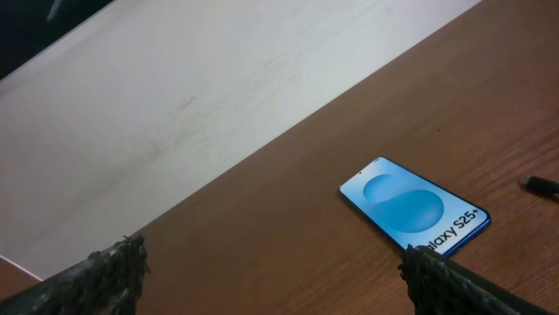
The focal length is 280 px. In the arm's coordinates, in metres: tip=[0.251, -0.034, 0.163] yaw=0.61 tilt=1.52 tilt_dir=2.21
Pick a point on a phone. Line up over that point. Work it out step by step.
Phone: pixel (424, 217)
Where the gripper would land: below the picture
Error right in the picture ≈ 0.063 m
Error up in the picture ≈ 0.143 m
Picture right, in the arm's axes = (cos(yaw), sin(yaw)) = (cos(0.61), sin(0.61)) = (0.820, 0.573)
Picture up, in the arm's axes = (-sin(yaw), cos(yaw)) = (-0.573, 0.820)
Move = error right × picture right + error up × picture up = 0.063 × (0.820, 0.573) + 0.143 × (-0.573, 0.820) = (-0.030, 0.153) m
Goal = tip + move = (0.251, -0.034) + (-0.030, 0.153) = (0.221, 0.119) m
Length of the move = √((-0.030)² + 0.153²) = 0.156 m
Lined up to begin with (within 0.02 m)? 0.156 ≥ 0.02, so no
